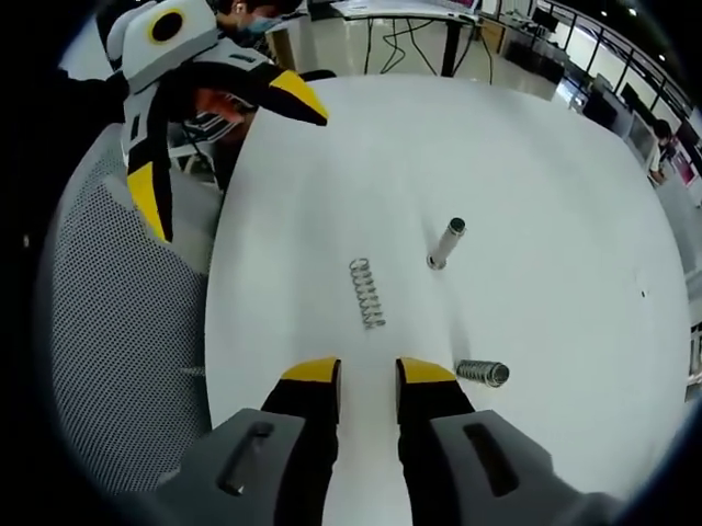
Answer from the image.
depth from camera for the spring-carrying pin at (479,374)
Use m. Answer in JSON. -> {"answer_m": 0.116}
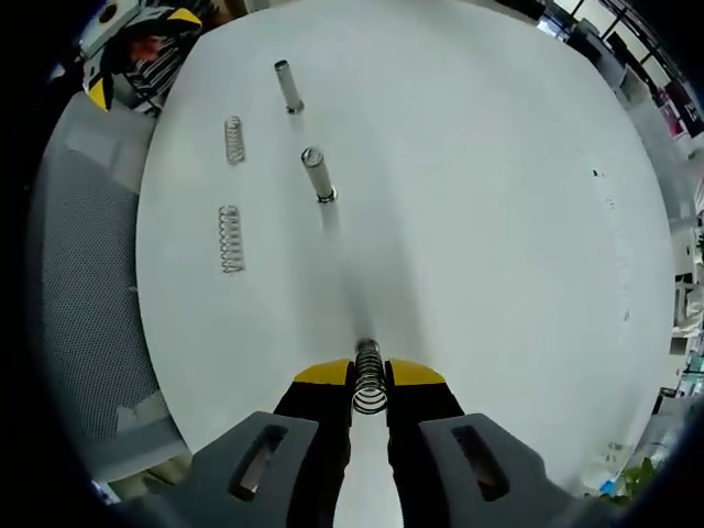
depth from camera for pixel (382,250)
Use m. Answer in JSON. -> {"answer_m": 0.161}
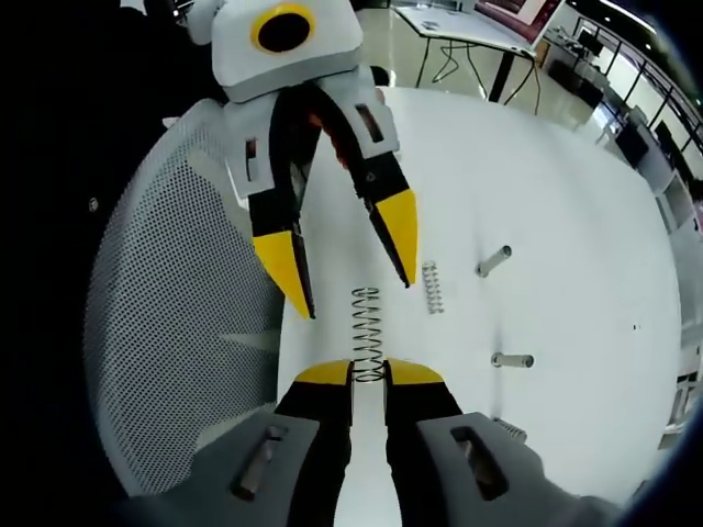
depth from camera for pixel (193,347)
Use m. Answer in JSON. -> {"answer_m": 0.162}
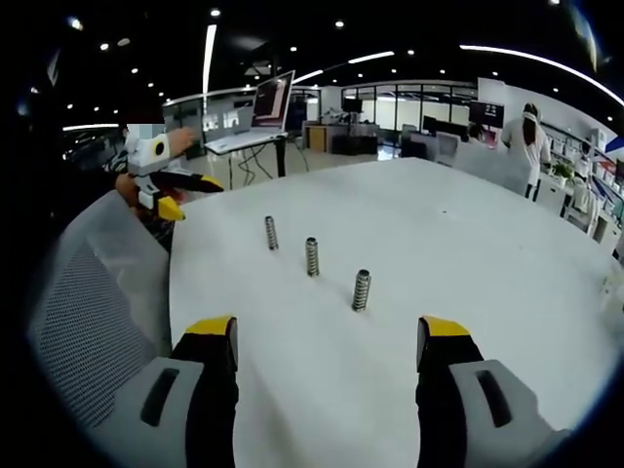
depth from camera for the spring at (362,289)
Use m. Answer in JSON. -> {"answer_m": 0.205}
